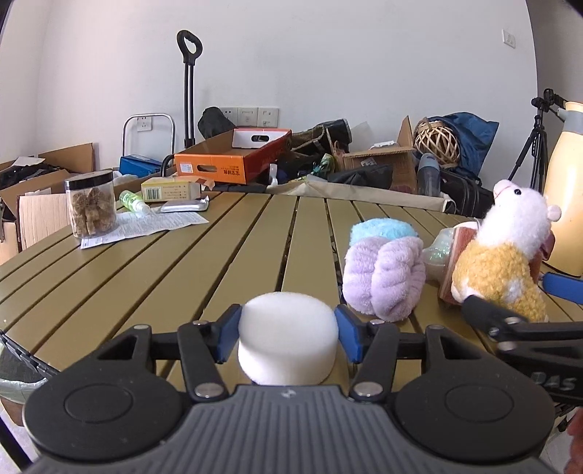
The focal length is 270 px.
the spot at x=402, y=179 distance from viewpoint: 72 centimeters
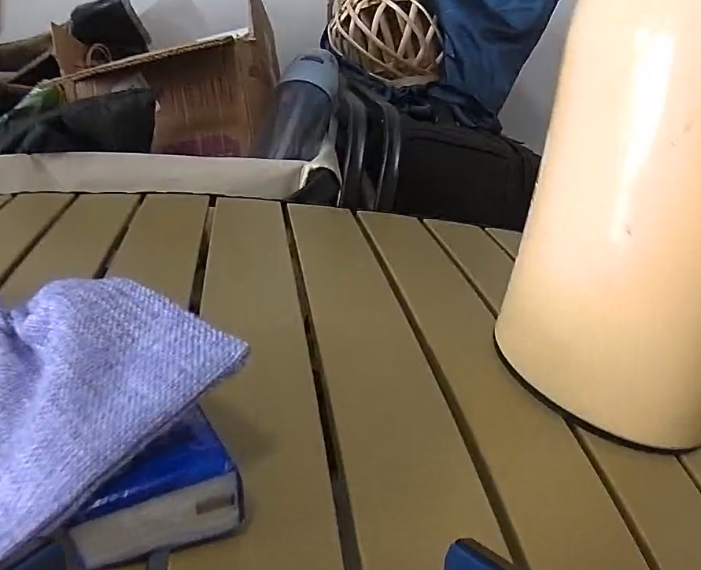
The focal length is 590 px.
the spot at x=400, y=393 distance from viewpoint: 26 centimeters
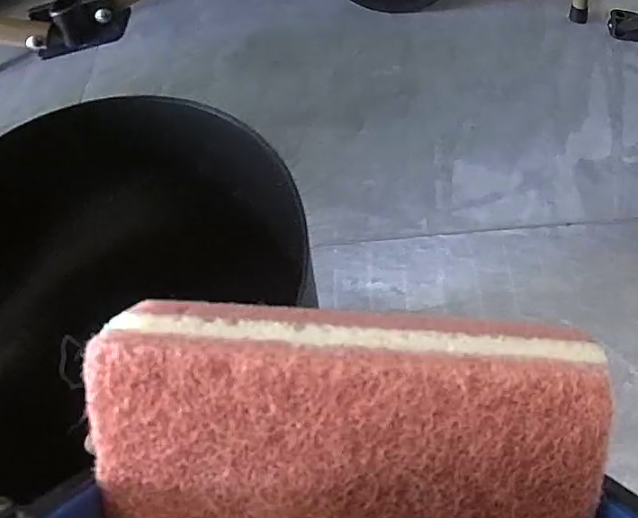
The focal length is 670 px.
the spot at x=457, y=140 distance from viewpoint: 65 centimeters
